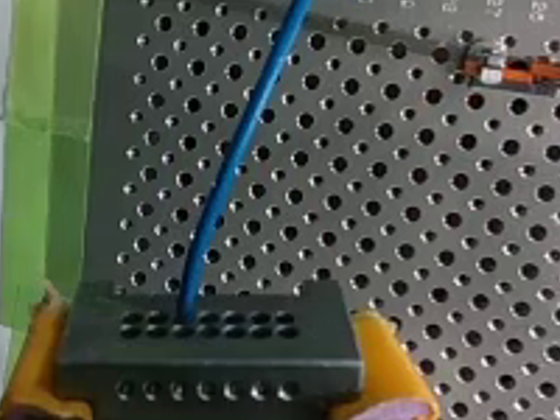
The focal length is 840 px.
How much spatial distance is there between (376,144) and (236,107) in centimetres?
7.5

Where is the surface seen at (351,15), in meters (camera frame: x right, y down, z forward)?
(0.035, -0.096, 0.423)

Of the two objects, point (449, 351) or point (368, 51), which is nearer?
point (368, 51)

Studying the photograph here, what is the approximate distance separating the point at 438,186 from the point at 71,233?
20.0cm

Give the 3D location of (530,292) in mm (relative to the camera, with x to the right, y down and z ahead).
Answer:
(125, 42, 440)

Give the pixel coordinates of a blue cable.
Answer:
(259, 107)

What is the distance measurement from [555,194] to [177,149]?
0.191 meters

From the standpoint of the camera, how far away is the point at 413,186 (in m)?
0.437

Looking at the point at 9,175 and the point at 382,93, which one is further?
the point at 9,175

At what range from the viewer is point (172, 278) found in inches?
18.29

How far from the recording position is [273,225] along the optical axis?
17.70 inches

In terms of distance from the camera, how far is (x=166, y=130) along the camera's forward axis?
0.446 metres

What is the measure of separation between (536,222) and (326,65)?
0.130m

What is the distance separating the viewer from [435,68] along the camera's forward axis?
1.389ft

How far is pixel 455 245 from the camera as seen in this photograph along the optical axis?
440mm

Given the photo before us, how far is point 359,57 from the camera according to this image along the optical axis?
0.427 m

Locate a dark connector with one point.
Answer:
(211, 340)

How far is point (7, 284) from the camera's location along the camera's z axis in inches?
18.75
